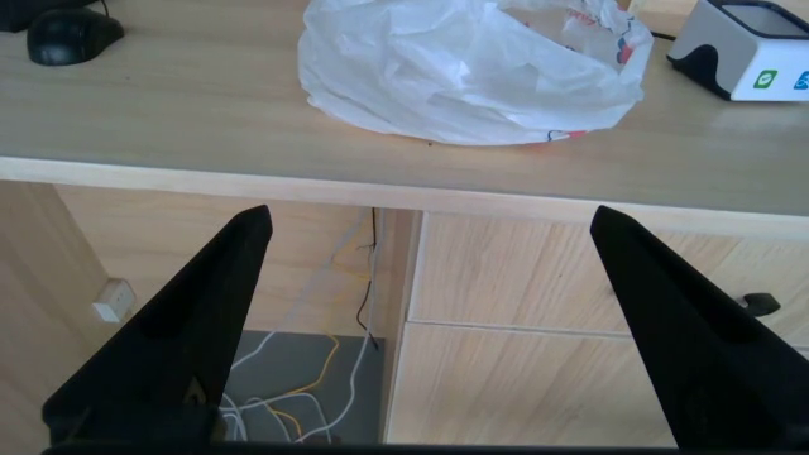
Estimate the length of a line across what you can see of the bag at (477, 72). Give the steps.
Actual size ≈ 26.4 cm
Edges: (298, 72), (644, 72)
Size in the image = 644 - 298 = 346 px
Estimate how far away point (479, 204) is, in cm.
27.4
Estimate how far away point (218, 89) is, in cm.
35.0
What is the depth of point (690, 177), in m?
0.304
